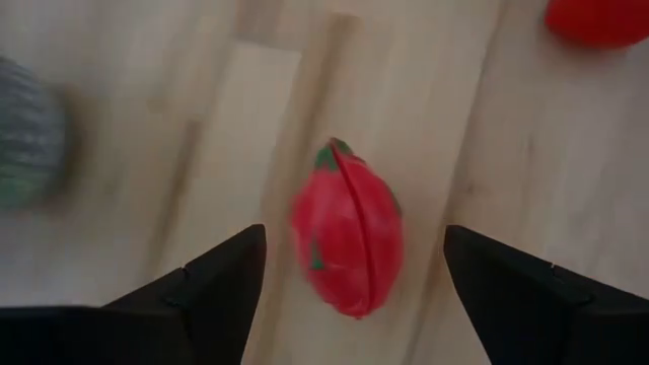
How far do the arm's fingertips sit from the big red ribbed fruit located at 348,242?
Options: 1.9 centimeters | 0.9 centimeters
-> 1.9 centimeters
